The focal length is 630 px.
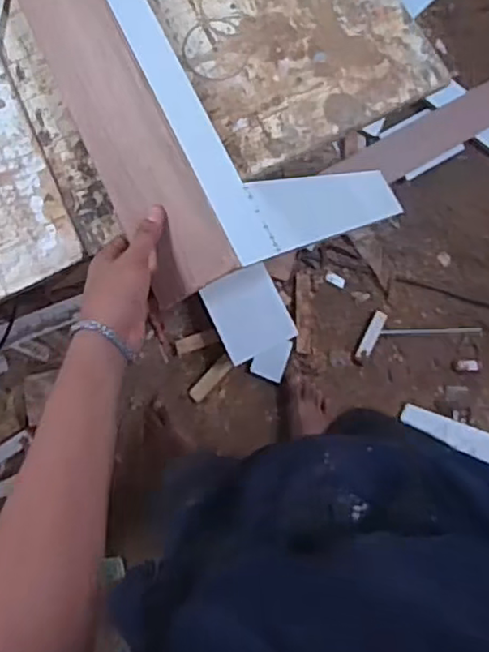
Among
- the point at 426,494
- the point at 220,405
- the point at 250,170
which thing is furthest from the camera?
the point at 220,405

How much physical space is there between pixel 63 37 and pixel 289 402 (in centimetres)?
97.4

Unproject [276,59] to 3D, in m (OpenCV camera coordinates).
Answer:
(0.038, -0.294, 0.657)

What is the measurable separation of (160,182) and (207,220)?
0.059 m

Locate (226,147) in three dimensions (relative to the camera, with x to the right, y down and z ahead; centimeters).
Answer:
(-1.9, -19.0, 65.1)

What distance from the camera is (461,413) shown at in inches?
58.99

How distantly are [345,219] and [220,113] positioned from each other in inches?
10.36

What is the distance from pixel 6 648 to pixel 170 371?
3.415 ft

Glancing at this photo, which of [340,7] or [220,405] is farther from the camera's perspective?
[220,405]

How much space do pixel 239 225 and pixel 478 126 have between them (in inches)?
44.18

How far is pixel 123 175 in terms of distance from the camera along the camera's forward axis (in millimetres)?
597

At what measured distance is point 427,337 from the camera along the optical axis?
1.475 metres

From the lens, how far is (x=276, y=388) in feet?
4.734

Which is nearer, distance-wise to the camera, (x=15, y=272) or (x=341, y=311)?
(x=15, y=272)

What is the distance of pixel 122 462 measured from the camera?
145.4cm

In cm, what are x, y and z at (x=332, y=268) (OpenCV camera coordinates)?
(19.6, -14.0, 147.1)

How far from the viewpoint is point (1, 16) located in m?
0.637

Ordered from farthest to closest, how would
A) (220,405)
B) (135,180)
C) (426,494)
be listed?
(220,405)
(135,180)
(426,494)

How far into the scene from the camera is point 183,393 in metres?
1.442

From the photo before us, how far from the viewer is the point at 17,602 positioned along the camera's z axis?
41.9cm

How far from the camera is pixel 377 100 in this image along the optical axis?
2.172 feet

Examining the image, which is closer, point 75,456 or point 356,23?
point 75,456

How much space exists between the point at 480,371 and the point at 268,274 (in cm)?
50.5
